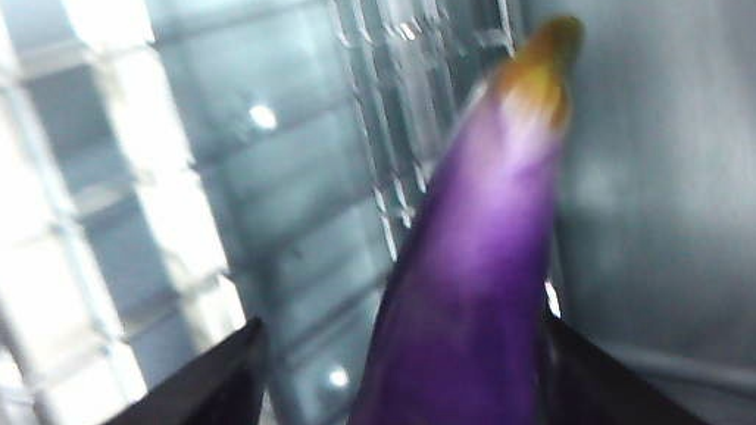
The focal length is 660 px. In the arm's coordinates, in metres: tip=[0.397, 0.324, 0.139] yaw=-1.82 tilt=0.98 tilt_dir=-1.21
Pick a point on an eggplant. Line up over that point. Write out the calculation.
Eggplant: at (462, 313)
Where the gripper would land: (405, 338)
Error right in the picture ≈ -0.006 m (measured parallel to the ground, though from here the point appears right of the landing spot)
Error up in the picture ≈ 0.006 m
Picture right, in the arm's axes = (cos(yaw), sin(yaw)) = (cos(-1.82), sin(-1.82)) = (-0.247, -0.969)
Picture up, in the arm's axes = (-sin(yaw), cos(yaw)) = (0.969, -0.247)
Move = error right × picture right + error up × picture up = -0.006 × (-0.247, -0.969) + 0.006 × (0.969, -0.247) = (0.007, 0.004) m
New position = tip + move = (0.397, 0.324) + (0.007, 0.004) = (0.404, 0.328) m
Length of the move = √(0.007² + 0.004²) = 0.008 m
Lined up to begin with (within 0.02 m)? 0.008 < 0.02, so yes
